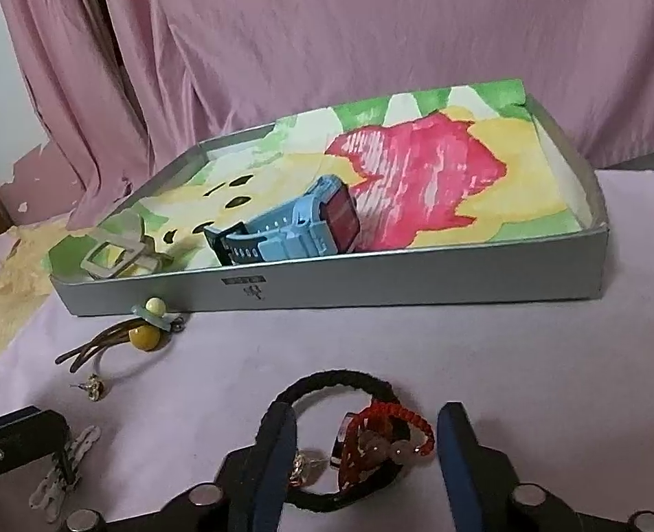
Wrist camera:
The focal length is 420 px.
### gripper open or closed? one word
open

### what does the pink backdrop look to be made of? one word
fabric

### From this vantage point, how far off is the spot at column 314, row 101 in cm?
about 94.9 centimeters

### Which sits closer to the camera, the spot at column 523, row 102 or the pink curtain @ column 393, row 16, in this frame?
the spot at column 523, row 102

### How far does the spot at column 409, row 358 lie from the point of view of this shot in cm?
about 16.6 centimeters

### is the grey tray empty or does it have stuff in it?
has stuff in it

